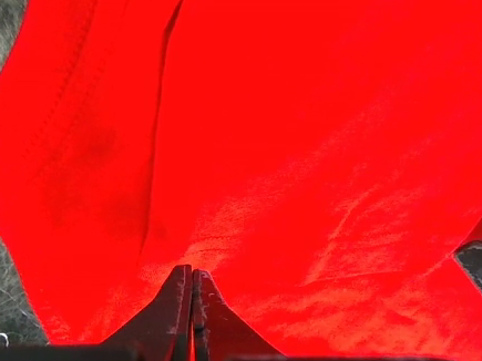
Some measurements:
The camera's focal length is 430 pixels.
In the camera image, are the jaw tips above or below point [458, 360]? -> above
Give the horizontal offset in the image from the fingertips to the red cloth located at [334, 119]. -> right by 53 millimeters
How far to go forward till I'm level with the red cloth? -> 55 millimeters
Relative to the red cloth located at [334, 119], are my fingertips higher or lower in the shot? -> lower
